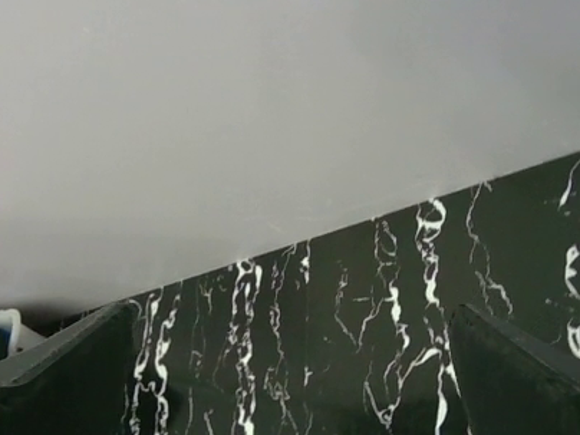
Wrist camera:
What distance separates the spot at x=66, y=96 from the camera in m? ~0.36 m.
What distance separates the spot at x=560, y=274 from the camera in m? ~0.37 m.
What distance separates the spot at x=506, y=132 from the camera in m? ~0.38 m.
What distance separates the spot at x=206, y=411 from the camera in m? ~0.56 m.
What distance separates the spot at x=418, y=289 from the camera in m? ~0.44 m.
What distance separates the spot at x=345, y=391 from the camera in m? ~0.45 m.
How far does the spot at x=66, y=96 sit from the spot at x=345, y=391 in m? ~0.30 m.
